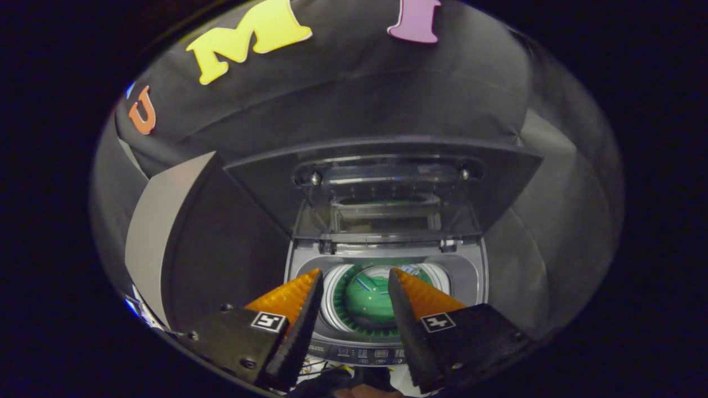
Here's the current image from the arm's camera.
What's the camera depth reading for the lid located at <383, 171>? No need to be exact.
Answer: I'd estimate 16 cm.
Tell which is farther away: point <229, 114> or point <351, 206>.
Answer: point <229, 114>
What's the front-to-back distance from point <375, 247> to point <501, 127>, relative to the camera? No need to be exact.
Answer: I'd say 8 cm.
What depth does the camera see point <336, 174> at? No need to be exact.
Answer: Estimated at 17 cm.
